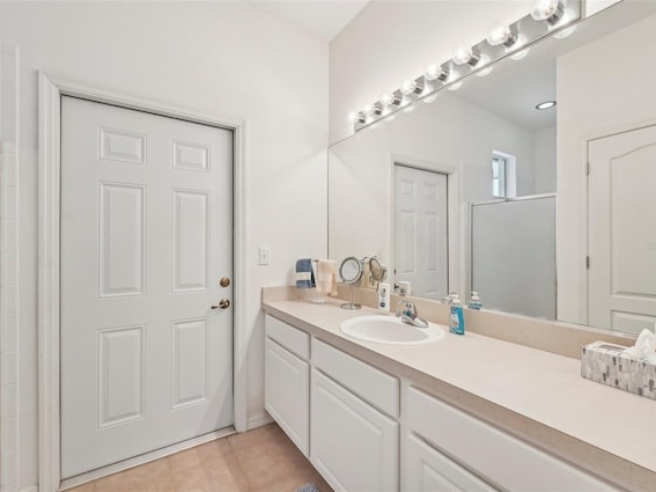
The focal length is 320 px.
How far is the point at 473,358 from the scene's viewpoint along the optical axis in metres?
1.09

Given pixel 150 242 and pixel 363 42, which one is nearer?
pixel 150 242

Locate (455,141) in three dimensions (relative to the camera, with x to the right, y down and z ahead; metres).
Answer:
(0.62, -0.51, 1.56)

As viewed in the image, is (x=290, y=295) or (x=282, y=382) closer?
(x=282, y=382)

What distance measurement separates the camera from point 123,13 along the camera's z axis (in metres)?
1.59

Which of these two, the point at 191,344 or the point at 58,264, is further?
the point at 191,344

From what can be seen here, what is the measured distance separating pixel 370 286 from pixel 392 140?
2.94ft

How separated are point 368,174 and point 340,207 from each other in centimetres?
32

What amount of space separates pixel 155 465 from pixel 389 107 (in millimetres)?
2374

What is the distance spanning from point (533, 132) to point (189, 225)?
1747 millimetres

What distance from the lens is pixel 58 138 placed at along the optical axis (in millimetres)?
1444

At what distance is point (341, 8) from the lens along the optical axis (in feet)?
6.63

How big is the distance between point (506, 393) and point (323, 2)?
228 cm

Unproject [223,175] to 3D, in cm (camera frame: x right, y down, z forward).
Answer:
(-65, -44, 194)

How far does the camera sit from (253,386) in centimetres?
201

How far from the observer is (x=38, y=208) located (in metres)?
1.39

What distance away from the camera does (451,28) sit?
60.2 inches

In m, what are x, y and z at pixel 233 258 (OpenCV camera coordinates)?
(-0.60, 0.08, 1.98)

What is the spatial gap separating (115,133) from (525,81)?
1.95 metres

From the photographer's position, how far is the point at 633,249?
1.03 meters

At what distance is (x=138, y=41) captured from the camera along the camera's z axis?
5.38 ft
